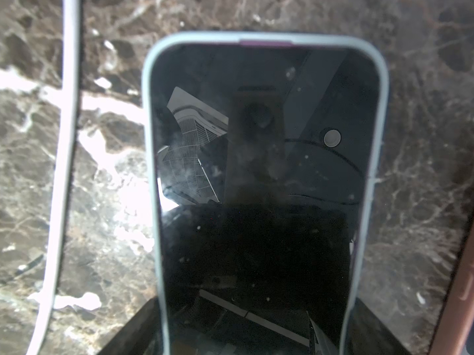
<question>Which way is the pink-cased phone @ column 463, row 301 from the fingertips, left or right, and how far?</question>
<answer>84 mm right</answer>
